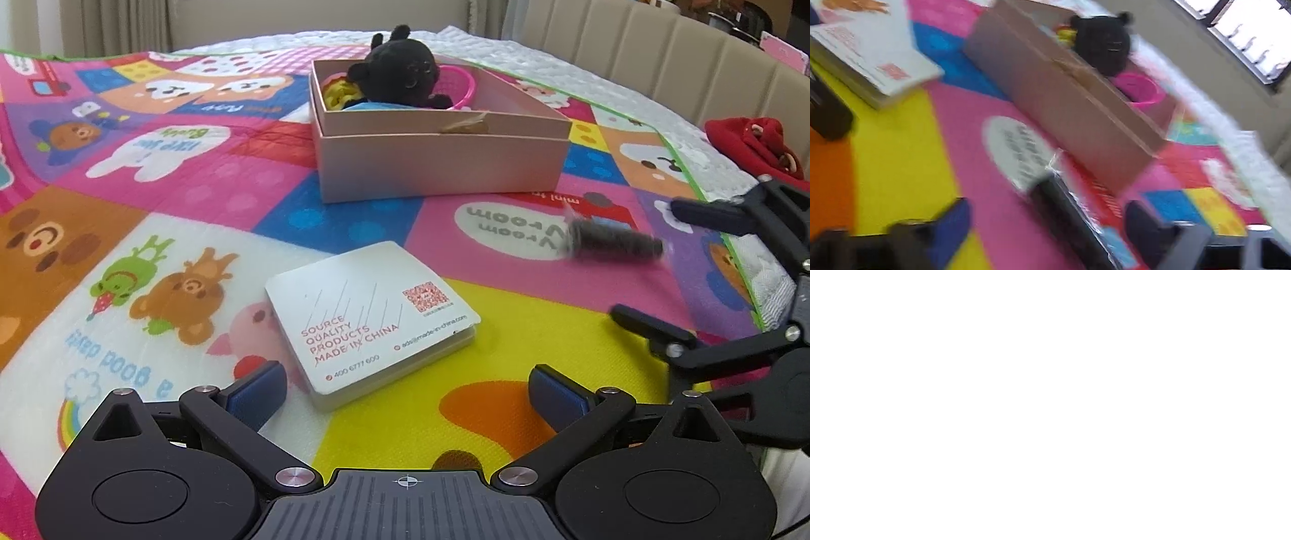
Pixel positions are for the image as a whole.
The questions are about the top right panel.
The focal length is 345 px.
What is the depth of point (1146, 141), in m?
0.264
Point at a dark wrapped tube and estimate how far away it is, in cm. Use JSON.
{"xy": [1074, 225], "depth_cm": 18.9}
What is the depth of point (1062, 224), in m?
0.192
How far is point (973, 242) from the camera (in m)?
0.161
